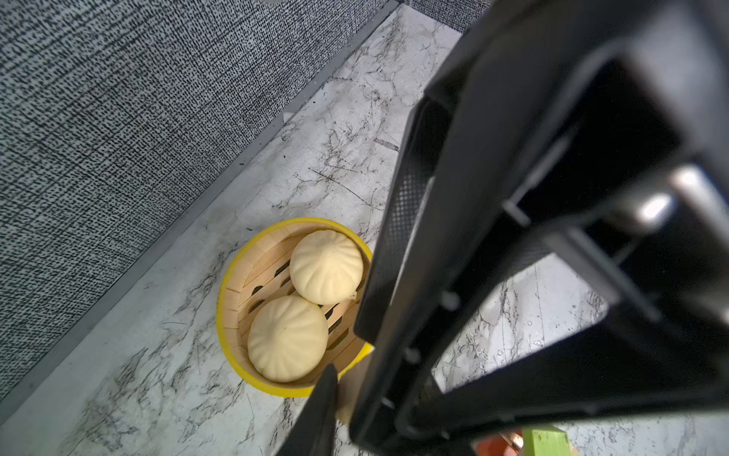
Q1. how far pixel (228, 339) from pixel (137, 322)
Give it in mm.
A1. 148 millimeters.

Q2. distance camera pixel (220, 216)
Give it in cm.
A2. 34.0 centimeters.

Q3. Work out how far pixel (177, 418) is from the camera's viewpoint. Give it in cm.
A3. 26.5 centimeters.

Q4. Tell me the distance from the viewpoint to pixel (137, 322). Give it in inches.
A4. 11.5 inches.

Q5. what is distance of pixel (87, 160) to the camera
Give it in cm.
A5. 25.1 centimeters.

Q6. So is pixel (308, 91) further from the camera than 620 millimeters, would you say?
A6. No.

